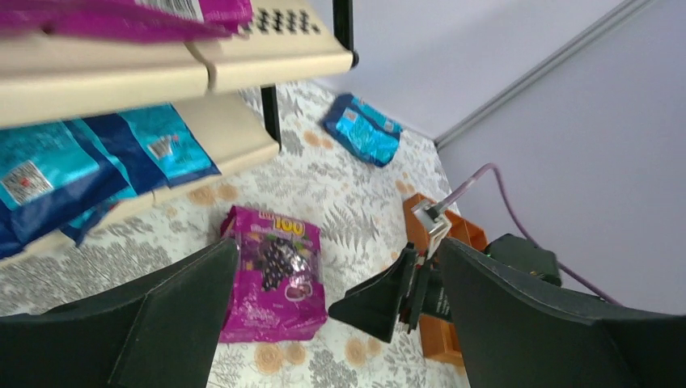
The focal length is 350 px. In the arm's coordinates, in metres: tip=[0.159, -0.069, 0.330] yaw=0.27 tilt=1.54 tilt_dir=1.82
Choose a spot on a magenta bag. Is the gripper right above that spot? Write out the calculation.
Magenta bag: pixel (277, 309)
Going straight down, the gripper lands at: (143, 369)
Offset right in the picture ≈ 0.111 m
Offset up in the picture ≈ 0.071 m
Picture right, in the arm's axes = (cos(yaw), sin(yaw)) = (cos(0.27), sin(0.27)) = (0.964, 0.267)
Picture up, in the arm's axes = (-sin(yaw), cos(yaw)) = (-0.267, 0.964)
Move = offset right × picture right + offset up × picture up = 0.111 × (0.964, 0.267) + 0.071 × (-0.267, 0.964) = (0.088, 0.098) m
New position = tip + move = (0.159, -0.069) + (0.088, 0.098) = (0.247, 0.029) m
Length of the move = √(0.088² + 0.098²) = 0.132 m
Lined up (within 0.02 m)? 0.132 ≥ 0.02, so no
